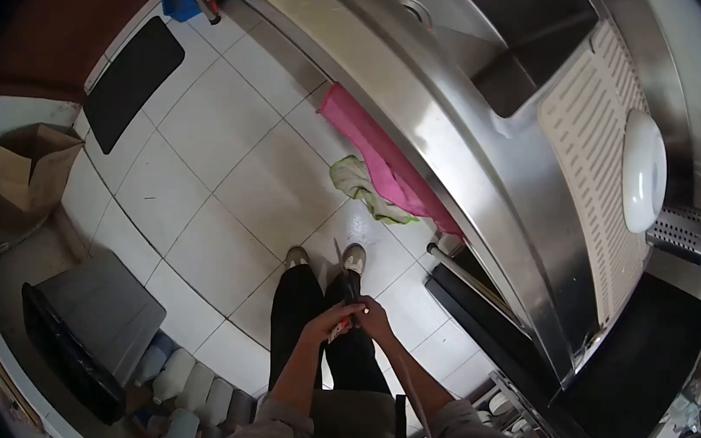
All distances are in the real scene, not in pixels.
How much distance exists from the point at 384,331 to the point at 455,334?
95.1cm

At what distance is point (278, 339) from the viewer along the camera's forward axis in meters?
0.825

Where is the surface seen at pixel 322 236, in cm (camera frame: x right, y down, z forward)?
(-11.1, 6.9, 104.3)

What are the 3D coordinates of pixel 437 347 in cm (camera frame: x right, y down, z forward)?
(46.2, 68.8, 123.6)

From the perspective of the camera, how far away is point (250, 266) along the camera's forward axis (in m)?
0.994

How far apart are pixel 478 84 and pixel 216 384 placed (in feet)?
5.165

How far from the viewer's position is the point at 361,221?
1065 mm

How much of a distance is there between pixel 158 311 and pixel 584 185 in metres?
1.426

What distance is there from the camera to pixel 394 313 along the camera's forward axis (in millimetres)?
1148

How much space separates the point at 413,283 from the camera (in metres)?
1.119

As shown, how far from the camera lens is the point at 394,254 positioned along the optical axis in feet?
3.516

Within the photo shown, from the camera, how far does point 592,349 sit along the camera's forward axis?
12.55 inches

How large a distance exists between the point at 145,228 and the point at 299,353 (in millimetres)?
928

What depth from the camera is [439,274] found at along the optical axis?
1065mm

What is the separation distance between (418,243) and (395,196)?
1.965ft

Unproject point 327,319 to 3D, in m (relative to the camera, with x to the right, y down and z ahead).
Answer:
(-0.049, 0.210, 0.525)

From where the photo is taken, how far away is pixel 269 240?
985 millimetres
